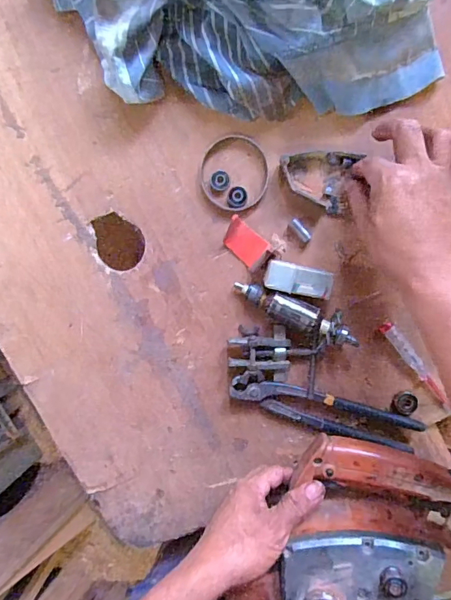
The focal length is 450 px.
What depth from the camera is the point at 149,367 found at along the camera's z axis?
0.52 meters

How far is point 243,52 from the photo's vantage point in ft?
1.42

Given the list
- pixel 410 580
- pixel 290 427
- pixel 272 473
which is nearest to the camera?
pixel 410 580

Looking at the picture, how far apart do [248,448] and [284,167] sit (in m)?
0.32

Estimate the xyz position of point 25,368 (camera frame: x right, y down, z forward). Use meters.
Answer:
(-0.236, 0.080, 0.526)

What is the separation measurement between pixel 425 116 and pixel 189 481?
1.591 ft

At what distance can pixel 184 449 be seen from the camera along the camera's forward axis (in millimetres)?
529

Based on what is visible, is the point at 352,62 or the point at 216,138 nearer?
the point at 352,62

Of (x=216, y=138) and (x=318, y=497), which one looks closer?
(x=318, y=497)

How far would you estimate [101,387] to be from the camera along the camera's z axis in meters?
0.52

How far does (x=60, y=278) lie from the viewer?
19.91 inches

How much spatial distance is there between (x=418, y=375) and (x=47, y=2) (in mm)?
564

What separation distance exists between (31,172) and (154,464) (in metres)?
0.36

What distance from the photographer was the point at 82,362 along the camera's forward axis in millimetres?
519

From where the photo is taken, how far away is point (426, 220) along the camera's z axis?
1.243ft

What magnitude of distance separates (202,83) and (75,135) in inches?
5.78

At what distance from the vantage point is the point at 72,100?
47.4 cm

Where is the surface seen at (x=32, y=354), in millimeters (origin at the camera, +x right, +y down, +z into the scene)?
(-227, 64, 523)

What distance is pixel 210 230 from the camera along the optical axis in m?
0.49

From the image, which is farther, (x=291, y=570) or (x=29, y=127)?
(x=29, y=127)

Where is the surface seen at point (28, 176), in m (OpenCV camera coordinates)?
(-0.217, -0.137, 0.491)

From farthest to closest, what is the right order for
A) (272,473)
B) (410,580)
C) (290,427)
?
(290,427) → (272,473) → (410,580)

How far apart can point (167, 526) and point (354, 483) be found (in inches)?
9.75
